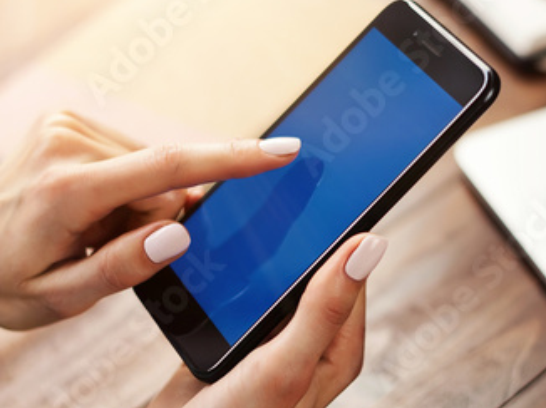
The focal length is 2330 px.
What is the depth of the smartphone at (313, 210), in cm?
78.9
